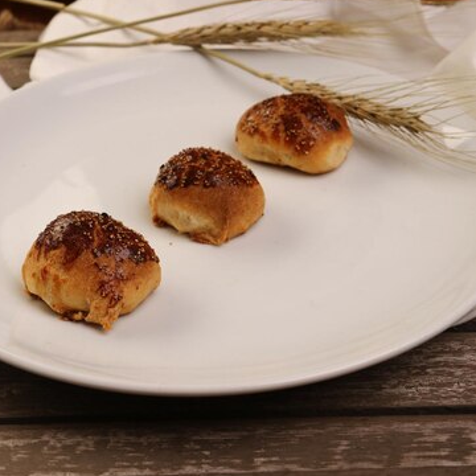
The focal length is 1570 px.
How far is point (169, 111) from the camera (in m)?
0.944
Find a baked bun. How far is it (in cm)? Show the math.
Location: (90, 267)
Edge pixels: (25, 259), (159, 277)
Size in pixels = sqrt((159 - 25)**2 + (277 - 259)**2) = 135 px
Actual size ~ 6.3 cm
Distance = focal length * actual size / size in pixels = 1570 * 6.3 / 135 = 73.3 cm
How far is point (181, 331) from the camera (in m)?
0.728
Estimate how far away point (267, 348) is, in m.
0.716
